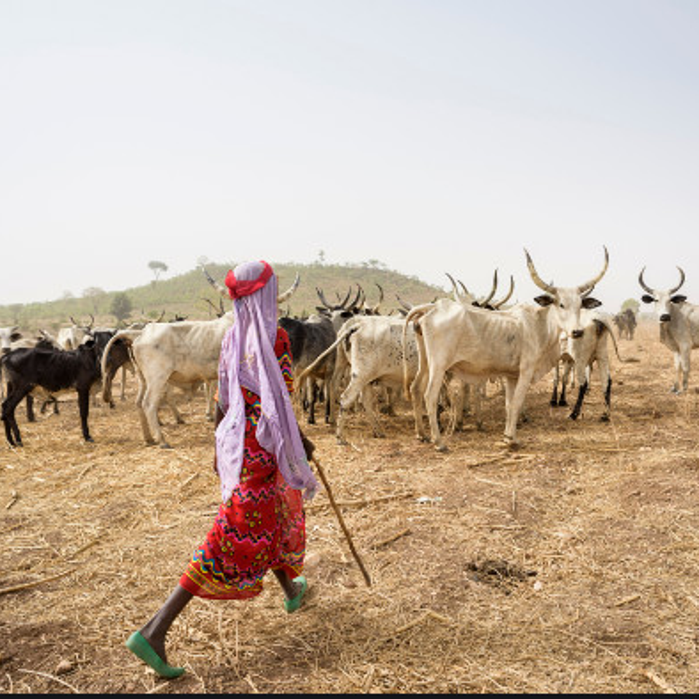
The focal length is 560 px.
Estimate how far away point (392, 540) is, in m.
4.699
